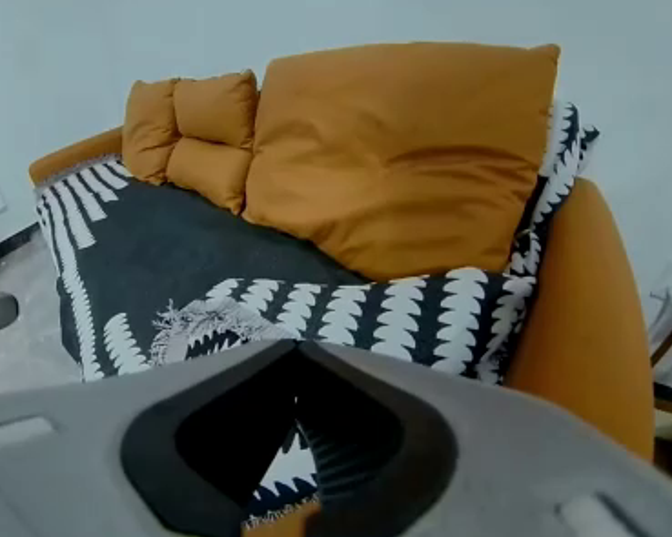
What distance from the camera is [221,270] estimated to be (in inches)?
17.78

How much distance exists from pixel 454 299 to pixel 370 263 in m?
0.143

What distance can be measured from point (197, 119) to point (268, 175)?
32.2 centimetres

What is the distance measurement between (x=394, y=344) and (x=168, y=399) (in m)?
0.262

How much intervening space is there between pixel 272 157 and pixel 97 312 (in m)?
0.435

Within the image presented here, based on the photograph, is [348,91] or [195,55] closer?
[348,91]

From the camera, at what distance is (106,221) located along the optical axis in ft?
1.957

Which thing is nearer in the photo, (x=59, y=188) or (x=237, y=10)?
(x=237, y=10)

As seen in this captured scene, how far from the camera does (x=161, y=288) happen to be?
1.399ft

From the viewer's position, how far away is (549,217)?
34.9 centimetres

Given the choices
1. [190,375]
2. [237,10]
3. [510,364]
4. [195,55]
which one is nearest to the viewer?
[190,375]

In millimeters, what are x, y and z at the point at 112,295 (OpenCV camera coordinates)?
(-402, 69, 419)

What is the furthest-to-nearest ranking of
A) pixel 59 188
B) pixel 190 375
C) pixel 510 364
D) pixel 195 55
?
pixel 59 188, pixel 195 55, pixel 510 364, pixel 190 375

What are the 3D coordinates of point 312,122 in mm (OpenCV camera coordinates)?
(-35, -230, 397)

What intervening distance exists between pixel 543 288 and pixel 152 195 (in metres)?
0.897

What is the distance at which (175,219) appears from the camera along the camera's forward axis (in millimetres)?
589

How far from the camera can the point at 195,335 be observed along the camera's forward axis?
14.19 inches

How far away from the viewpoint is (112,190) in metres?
0.736

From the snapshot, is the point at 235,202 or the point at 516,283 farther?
the point at 235,202

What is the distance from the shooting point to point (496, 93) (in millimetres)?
266

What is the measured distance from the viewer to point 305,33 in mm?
460

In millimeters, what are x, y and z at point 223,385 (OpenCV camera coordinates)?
(-32, 35, 77)

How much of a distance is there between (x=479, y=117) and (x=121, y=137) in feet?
4.555
